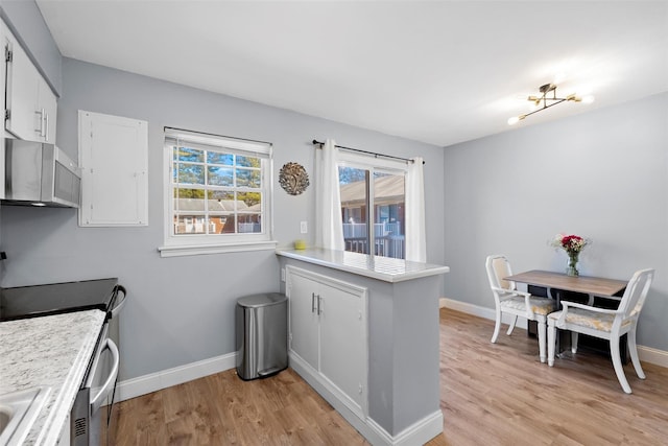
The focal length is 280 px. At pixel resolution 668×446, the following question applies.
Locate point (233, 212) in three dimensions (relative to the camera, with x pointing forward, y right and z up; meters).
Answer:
(2.78, -0.99, 0.10)

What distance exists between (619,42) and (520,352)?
2.76 m

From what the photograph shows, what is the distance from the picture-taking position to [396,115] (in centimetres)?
319

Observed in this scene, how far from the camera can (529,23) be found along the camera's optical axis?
1.71 metres

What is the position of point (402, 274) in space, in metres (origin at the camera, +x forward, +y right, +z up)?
(1.59, 0.38, -0.29)

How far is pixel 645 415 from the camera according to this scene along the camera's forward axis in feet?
6.47

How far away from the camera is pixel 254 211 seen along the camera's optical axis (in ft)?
9.51

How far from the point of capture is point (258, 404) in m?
2.11

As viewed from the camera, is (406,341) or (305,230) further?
(305,230)

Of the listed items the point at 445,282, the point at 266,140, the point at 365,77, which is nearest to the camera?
the point at 365,77

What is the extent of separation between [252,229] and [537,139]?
355 cm

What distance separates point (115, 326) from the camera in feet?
6.47

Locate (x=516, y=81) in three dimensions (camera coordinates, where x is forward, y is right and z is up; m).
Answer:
(2.41, 1.56, 1.20)

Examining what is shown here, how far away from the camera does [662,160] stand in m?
2.64

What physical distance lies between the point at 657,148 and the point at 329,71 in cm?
315

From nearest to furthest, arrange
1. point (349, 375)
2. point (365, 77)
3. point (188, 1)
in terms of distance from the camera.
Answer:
point (188, 1), point (349, 375), point (365, 77)

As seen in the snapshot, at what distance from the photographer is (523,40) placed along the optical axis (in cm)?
187

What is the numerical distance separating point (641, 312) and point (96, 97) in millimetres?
5187

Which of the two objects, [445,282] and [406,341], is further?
[445,282]

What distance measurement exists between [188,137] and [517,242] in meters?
3.99

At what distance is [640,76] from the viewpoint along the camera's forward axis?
233 centimetres

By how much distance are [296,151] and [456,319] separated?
3.12 m

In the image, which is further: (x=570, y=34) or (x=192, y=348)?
(x=192, y=348)
